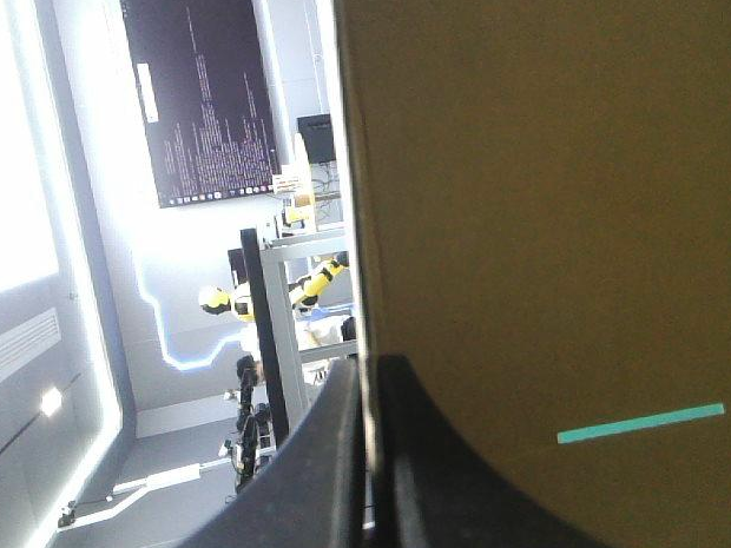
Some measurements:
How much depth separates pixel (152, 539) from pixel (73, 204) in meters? I'd say 0.73 m.
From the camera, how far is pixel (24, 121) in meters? Looks like 4.33 m.
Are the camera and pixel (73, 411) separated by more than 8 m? no
